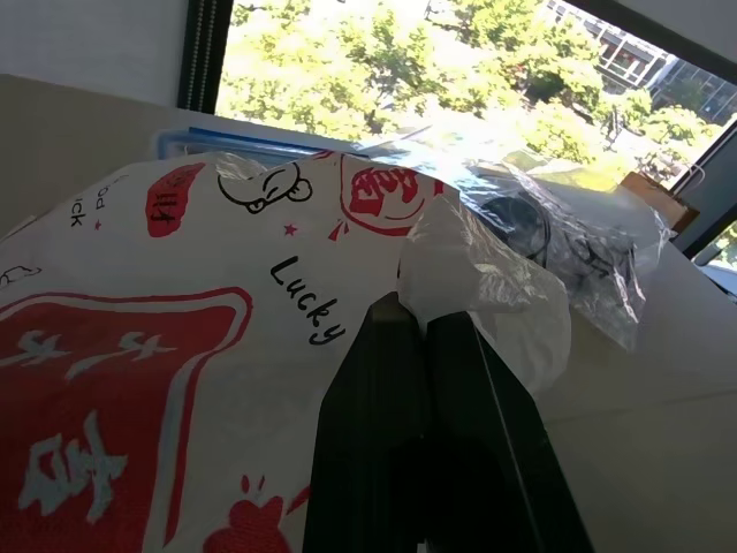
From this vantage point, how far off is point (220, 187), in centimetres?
About 15.0 centimetres.
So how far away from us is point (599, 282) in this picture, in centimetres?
Roughly 47.7 centimetres from the viewpoint.
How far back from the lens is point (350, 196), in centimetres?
About 13.8 centimetres.
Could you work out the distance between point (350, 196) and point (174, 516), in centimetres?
The distance is about 9.5 centimetres.
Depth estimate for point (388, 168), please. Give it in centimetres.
Maybe 14.3 centimetres.
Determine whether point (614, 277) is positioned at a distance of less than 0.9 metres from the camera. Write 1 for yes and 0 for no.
1
